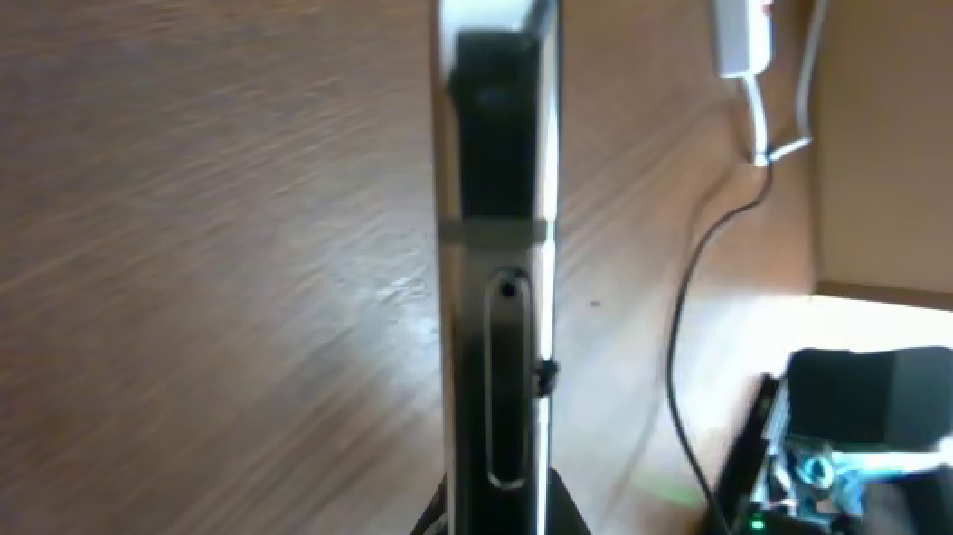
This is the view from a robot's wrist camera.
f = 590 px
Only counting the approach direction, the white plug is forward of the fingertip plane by 0.395 meters.
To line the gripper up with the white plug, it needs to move 0.167 meters to the right.
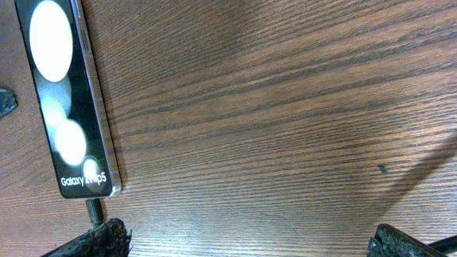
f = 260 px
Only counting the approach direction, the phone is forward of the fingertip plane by 0.131 meters.
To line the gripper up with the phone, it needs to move 0.146 meters to the left.
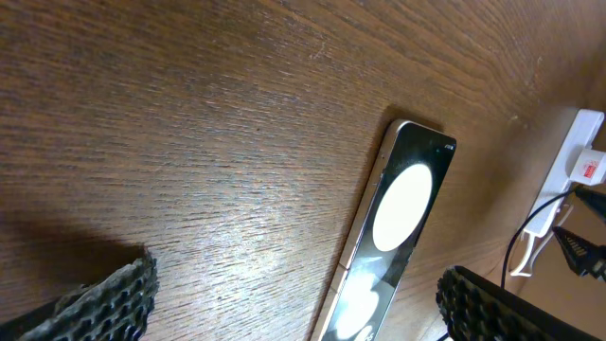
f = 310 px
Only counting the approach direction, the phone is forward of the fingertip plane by 0.082 meters.
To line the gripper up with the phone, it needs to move 0.062 meters to the right.
